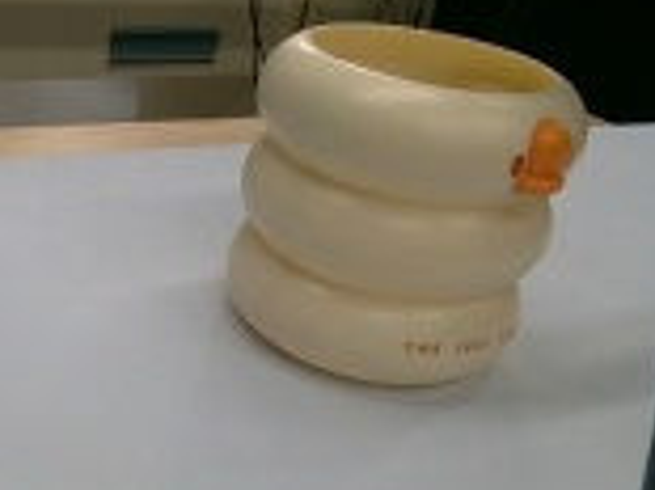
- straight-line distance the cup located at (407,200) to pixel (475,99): 34 mm
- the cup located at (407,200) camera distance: 285 mm
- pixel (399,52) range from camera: 345 mm
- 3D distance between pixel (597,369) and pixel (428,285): 97 mm
